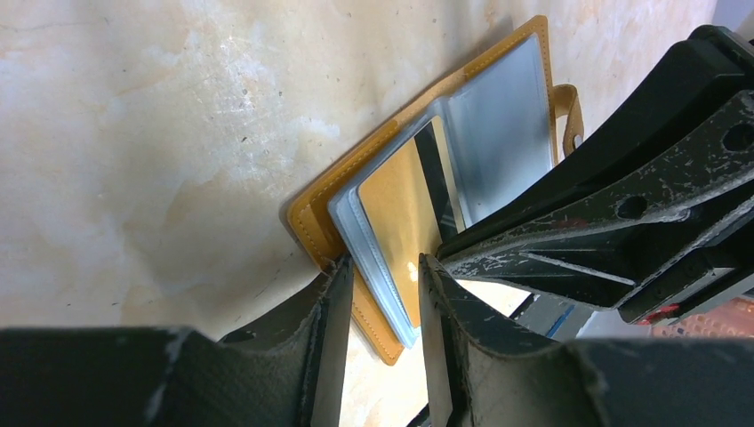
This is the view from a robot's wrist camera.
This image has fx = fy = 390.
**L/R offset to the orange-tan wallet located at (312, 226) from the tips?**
Best guess: 25 millimetres left.

